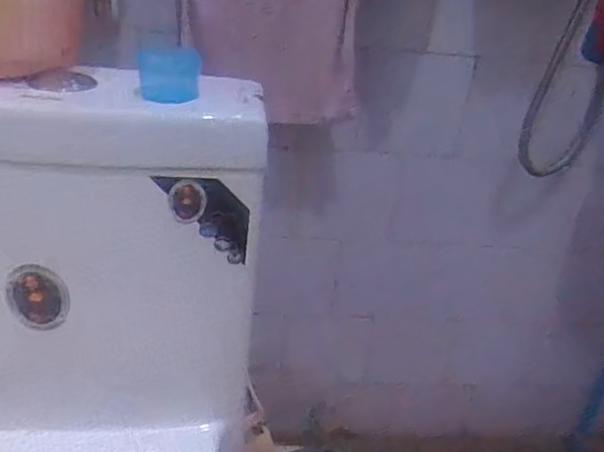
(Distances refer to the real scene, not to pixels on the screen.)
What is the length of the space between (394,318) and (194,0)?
25.32 inches

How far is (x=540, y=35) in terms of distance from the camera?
67.4 cm

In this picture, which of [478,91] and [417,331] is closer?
[478,91]

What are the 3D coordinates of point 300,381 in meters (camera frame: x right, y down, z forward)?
(-0.003, 0.288, 1.037)

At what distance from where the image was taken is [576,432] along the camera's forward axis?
108.8cm

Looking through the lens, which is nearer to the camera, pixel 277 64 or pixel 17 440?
pixel 17 440

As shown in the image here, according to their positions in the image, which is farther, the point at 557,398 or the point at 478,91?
the point at 557,398

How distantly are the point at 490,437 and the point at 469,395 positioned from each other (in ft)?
0.314

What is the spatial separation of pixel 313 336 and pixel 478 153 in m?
0.443

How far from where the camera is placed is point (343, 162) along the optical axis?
2.582 ft

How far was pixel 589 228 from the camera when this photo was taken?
2.881 feet

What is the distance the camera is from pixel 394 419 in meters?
1.079

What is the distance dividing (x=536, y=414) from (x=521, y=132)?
61.8cm

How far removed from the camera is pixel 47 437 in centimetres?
57.2

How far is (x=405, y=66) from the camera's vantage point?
2.412ft

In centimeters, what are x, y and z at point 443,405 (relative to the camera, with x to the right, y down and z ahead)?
(27.6, 34.5, 107.5)

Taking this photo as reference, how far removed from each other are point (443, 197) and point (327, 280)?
235mm

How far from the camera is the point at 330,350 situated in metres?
1.020

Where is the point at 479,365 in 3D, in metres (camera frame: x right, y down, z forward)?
(0.338, 0.263, 1.047)

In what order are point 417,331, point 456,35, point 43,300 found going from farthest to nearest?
point 417,331 → point 456,35 → point 43,300

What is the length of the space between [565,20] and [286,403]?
784 mm

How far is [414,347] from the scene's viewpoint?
102.5cm

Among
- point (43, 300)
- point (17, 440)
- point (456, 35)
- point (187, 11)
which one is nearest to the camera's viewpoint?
point (43, 300)
